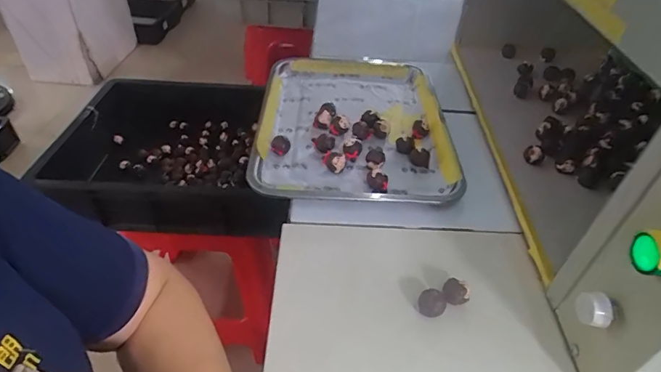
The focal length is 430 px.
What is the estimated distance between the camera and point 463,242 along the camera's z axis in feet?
1.566

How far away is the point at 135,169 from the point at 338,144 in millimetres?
600

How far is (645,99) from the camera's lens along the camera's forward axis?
68.8 centimetres

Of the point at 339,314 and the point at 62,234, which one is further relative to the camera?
the point at 339,314

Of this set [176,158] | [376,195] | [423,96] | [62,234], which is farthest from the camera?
[176,158]

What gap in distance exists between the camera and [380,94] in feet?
2.259

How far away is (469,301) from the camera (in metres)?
0.406

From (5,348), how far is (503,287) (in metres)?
0.401

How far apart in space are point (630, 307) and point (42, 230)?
0.400 metres

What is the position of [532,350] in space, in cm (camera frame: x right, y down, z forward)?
(18.0, 14.6, 37.8)

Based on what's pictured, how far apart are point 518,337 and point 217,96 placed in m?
0.932

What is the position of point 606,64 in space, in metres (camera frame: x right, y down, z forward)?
(0.516, -0.227, 0.795)

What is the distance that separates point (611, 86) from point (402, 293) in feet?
2.011

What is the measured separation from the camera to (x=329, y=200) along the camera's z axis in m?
0.483

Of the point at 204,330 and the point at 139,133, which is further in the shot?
the point at 139,133

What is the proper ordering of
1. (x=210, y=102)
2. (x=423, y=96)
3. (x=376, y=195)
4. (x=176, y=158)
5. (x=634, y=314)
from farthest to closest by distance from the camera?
(x=210, y=102), (x=176, y=158), (x=423, y=96), (x=376, y=195), (x=634, y=314)

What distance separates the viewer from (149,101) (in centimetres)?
108.3

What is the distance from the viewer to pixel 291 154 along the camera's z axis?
1.863ft

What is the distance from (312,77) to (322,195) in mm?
300

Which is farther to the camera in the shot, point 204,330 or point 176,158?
point 176,158

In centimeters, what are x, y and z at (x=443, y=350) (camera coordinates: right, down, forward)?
(10.0, 14.6, 37.8)

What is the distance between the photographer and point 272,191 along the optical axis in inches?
19.04

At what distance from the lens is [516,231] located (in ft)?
1.599
